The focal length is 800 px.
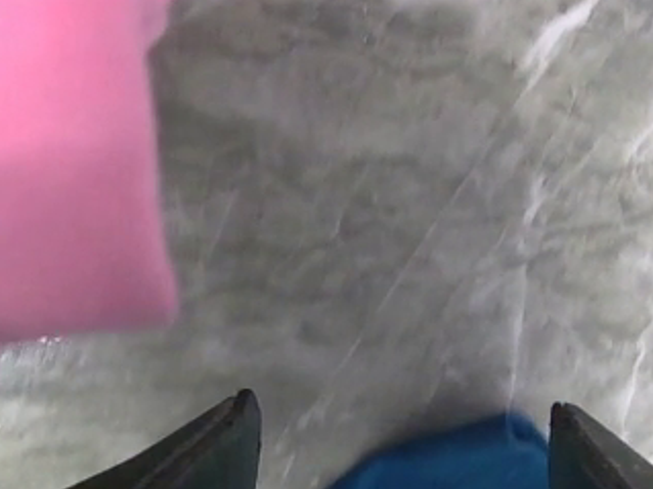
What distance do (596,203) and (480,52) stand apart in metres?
0.042

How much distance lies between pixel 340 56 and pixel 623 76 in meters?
0.058

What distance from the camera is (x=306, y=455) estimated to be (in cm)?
17.6

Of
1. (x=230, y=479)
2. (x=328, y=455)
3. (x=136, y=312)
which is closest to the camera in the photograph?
(x=136, y=312)

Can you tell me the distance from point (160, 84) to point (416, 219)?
0.054 metres

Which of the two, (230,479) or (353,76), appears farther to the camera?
(353,76)

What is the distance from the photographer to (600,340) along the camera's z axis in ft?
0.589

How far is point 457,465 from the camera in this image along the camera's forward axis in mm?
181

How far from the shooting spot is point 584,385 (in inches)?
7.19

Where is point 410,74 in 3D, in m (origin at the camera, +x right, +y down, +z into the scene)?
(0.016, -0.032, 0.154)

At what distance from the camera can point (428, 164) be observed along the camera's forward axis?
0.526ft

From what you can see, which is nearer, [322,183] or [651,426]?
[322,183]

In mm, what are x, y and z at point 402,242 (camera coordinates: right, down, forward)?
(16, 0, 165)

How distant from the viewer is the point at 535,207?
0.167 meters

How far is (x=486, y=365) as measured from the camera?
0.579 feet

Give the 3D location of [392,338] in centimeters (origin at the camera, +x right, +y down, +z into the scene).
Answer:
(1.4, 2.0, 17.1)

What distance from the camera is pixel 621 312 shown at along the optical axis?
17.8 centimetres

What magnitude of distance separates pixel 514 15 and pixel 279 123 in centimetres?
4.9

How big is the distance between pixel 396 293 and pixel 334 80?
0.045 meters

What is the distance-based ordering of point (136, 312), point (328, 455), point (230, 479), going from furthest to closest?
point (328, 455)
point (230, 479)
point (136, 312)

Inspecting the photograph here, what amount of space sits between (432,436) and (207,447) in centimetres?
7.5

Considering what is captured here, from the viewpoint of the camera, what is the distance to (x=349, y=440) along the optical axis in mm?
177
